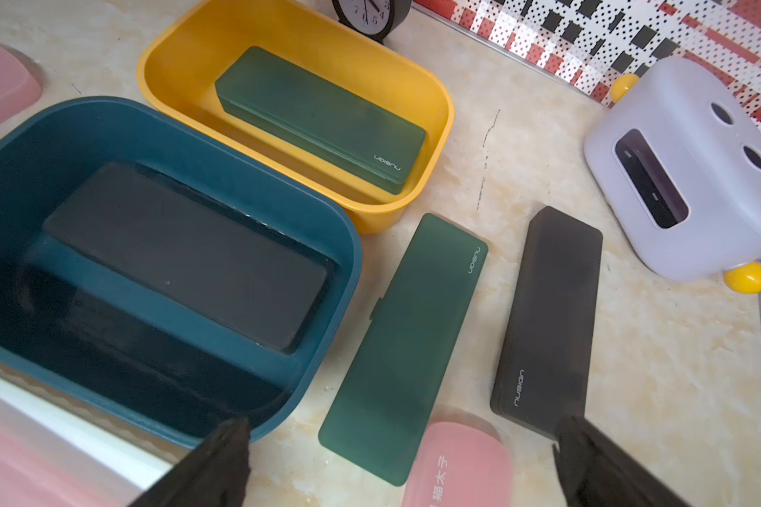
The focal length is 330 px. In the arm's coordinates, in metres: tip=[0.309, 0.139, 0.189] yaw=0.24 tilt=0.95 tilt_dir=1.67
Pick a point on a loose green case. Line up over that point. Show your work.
Loose green case: at (403, 346)
Going straight down, the gripper lands at: (357, 441)
Error right in the picture ≈ 0.033 m
Error up in the picture ≈ 0.063 m
Picture right, in the arm's axes = (cos(yaw), sin(yaw)) = (cos(0.24), sin(0.24)) = (0.971, 0.238)
Picture up, in the arm's axes = (-sin(yaw), cos(yaw)) = (-0.238, 0.971)
Move = error right · picture right + error up · picture up = 0.033 · (0.971, 0.238) + 0.063 · (-0.238, 0.971) = (0.017, 0.069) m
Goal = tip + move = (0.309, 0.139) + (0.017, 0.069) = (0.326, 0.208) m
Length of the move = √(0.017² + 0.069²) = 0.071 m
Lined up before moving (within 0.02 m)? 0.071 ≥ 0.02, so no
